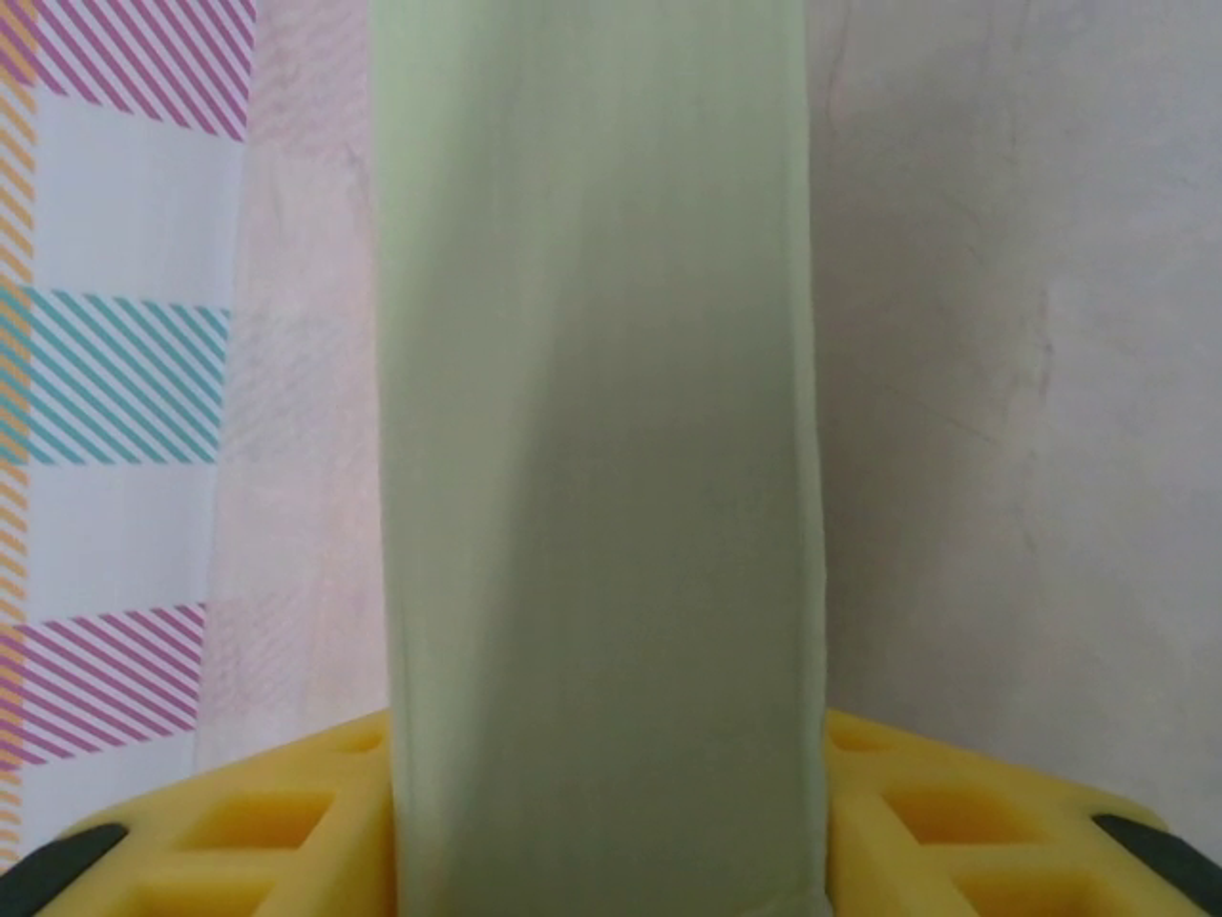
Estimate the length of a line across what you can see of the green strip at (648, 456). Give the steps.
True size ≈ 3.9 cm
Edges: (380, 463), (816, 453)
Size in pixels = √((816 − 380)² + (463 − 453)²) = 436 px
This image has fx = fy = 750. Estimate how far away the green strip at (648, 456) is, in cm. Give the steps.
Depth = focal length × true size ÷ size in pixels = 750 × 3.9 ÷ 436 = 6.7 cm
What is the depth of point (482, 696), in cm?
6.5
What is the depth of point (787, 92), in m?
0.068
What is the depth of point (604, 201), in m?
0.066
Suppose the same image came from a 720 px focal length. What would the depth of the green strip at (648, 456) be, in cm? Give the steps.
Depth = focal length × true size ÷ size in pixels = 720 × 3.9 ÷ 436 = 6.4 cm
